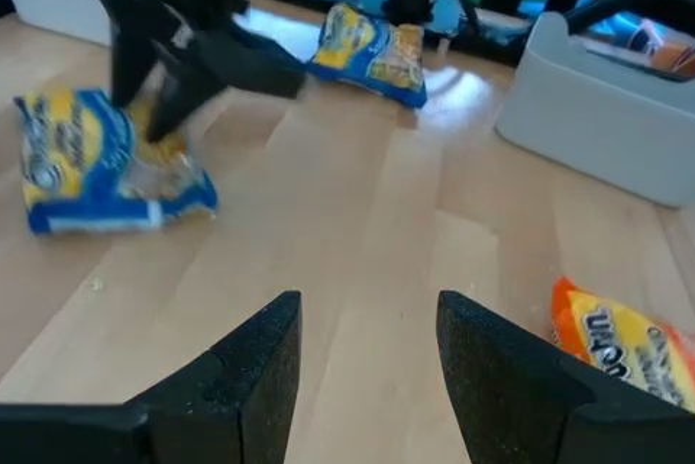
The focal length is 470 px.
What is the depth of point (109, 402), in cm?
21.3
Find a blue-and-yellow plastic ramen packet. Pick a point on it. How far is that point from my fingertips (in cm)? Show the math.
Where the fingertips would meet: pixel (367, 308), depth ~ 11.0 cm
Blue-and-yellow plastic ramen packet: pixel (109, 183), depth ~ 27.0 cm
Forward = object depth - fingertip depth = 27.0 - 11.0 = 16.0 cm
Right of the fingertips ~ -13.4 cm
Down from the fingertips ~ -4.4 cm
Distance = sqrt(forward**2 + right**2 + down**2) = sqrt(16.0**2 + (-13.4)**2 + (-4.4)**2) = 21.3 cm
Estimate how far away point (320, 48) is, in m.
0.446
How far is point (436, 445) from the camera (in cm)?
22.6
